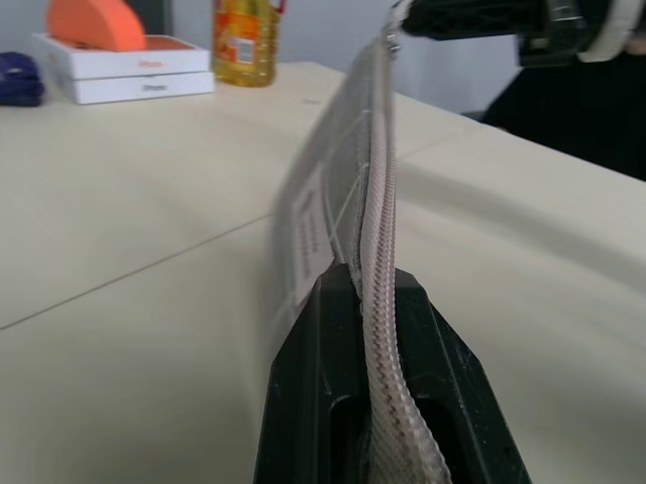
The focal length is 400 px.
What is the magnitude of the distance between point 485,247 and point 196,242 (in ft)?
0.740

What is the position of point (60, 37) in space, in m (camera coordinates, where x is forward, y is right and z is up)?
(0.465, -0.309, 0.244)

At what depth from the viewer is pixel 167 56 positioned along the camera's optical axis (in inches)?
19.58

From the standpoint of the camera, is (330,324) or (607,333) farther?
(607,333)

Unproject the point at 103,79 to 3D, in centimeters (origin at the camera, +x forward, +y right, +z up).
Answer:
(45.5, -25.1, 19.1)

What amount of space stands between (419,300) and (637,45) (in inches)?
9.83

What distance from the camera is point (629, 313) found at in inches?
11.14

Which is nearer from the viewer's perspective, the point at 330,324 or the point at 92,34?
the point at 330,324

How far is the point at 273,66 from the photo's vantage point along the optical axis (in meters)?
0.627

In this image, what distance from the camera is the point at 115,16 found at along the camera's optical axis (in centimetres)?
45.2

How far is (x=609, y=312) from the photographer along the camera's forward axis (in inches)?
11.02

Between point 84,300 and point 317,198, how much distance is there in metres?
0.159

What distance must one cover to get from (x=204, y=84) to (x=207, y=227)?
34.6 centimetres

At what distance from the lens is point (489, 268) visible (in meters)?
0.300

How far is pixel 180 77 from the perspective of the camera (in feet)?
1.705

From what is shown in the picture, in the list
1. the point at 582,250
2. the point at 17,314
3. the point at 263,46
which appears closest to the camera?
the point at 17,314

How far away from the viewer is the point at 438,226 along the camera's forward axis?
1.119 feet

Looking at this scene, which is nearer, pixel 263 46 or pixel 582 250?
pixel 582 250

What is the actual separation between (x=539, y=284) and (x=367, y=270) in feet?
0.892

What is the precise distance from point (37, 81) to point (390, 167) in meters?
0.478

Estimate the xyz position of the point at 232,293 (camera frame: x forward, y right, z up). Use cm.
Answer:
(23.4, -5.2, -3.0)

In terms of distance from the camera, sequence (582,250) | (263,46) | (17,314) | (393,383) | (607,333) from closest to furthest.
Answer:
(393,383) → (17,314) → (607,333) → (582,250) → (263,46)

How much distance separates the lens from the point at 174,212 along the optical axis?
0.298 meters
